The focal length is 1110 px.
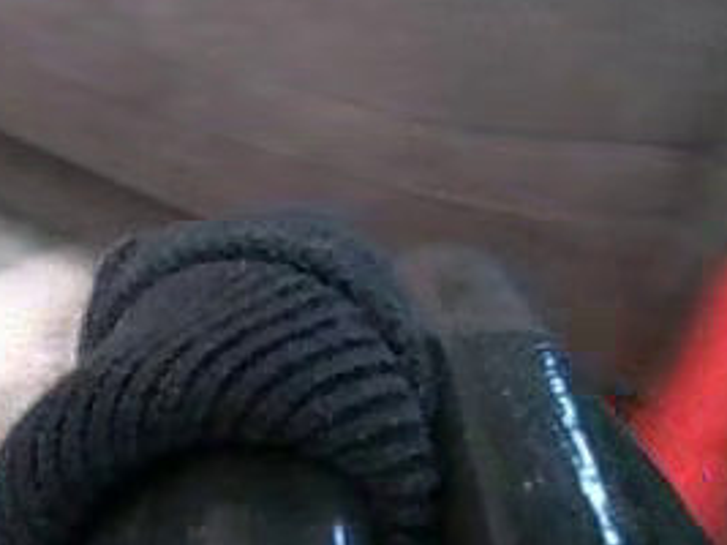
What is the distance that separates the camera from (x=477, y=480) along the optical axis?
62 millimetres

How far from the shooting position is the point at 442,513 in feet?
0.206

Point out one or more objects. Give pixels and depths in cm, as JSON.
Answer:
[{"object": "knit cloth", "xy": [235, 339], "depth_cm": 6.1}]

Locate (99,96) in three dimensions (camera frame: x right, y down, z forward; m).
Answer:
(-0.186, -0.124, 0.766)

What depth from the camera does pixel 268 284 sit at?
0.065 metres

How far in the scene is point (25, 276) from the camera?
41.13 inches

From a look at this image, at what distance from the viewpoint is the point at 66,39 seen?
0.753 meters

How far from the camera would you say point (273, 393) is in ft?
0.199

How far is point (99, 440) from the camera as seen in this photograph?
60 millimetres

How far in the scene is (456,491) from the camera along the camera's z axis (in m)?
0.063
